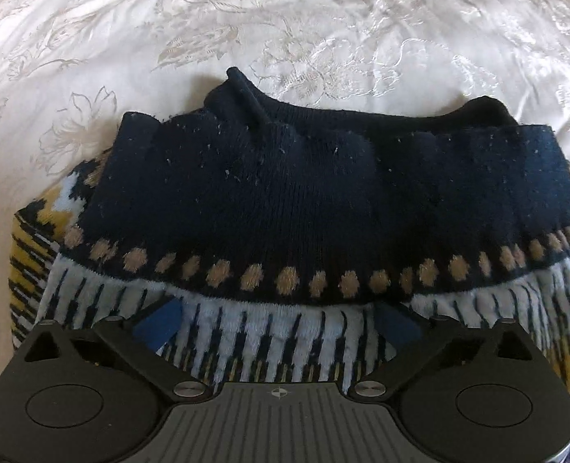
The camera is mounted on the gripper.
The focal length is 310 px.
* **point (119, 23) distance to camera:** 19 centimetres
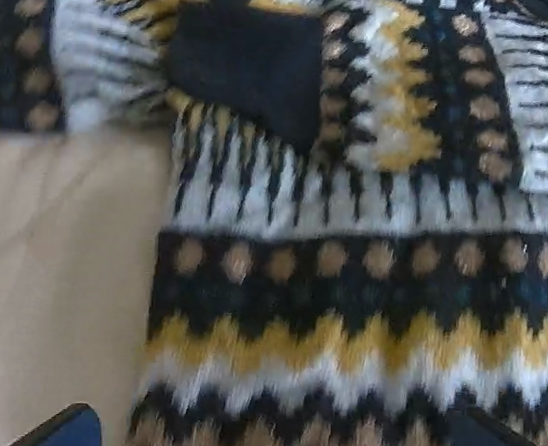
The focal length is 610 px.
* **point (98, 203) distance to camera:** 22 centimetres
